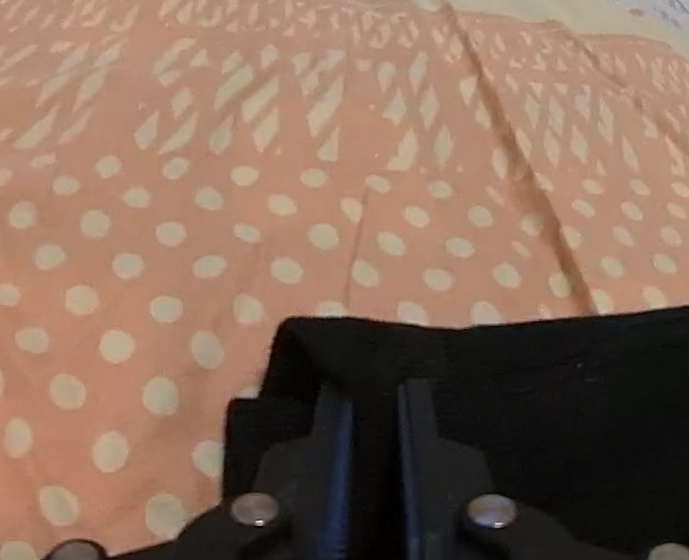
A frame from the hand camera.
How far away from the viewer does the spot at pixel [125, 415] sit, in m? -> 0.134 m
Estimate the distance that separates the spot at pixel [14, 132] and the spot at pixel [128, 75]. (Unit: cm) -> 5.6 cm
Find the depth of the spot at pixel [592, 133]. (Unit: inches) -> 10.0 in
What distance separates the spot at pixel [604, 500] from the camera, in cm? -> 12.0 cm
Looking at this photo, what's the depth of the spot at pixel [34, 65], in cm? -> 21.4 cm
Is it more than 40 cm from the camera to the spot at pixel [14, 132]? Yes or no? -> no
